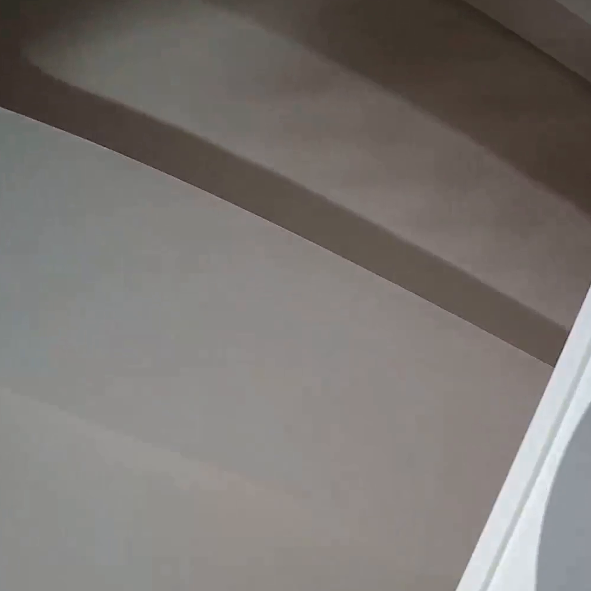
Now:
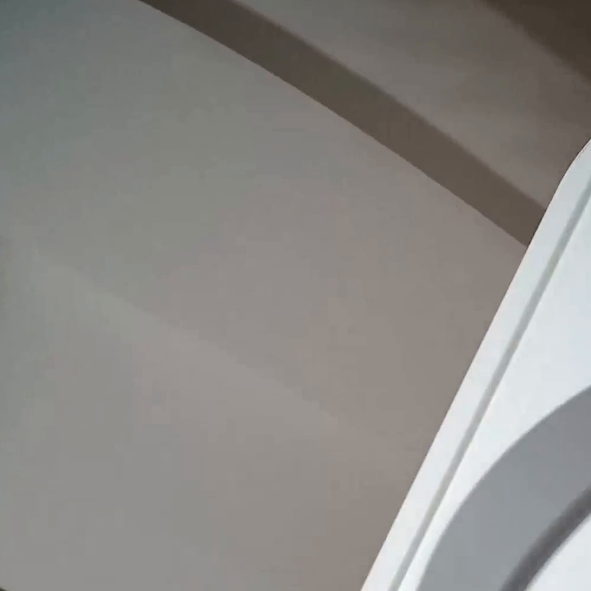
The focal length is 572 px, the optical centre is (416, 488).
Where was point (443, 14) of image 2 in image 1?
[343, 104]
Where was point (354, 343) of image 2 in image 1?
[296, 424]
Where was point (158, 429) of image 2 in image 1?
[117, 531]
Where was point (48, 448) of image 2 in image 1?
[11, 563]
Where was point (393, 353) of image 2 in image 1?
[335, 428]
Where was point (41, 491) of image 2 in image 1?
out of view
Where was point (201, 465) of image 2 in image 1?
[164, 561]
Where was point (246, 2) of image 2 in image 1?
[155, 113]
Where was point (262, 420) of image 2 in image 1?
[218, 509]
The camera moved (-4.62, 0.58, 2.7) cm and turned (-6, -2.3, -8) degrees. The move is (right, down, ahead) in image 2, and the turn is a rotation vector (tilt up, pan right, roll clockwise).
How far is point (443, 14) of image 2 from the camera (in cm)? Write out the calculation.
Same point in image 1: (343, 104)
Lens distortion: too large to triangulate
Depth by eye: about 113.9 cm
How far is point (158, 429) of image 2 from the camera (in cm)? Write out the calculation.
Same point in image 1: (117, 531)
Lens distortion: too large to triangulate
Depth by eye: about 126.4 cm
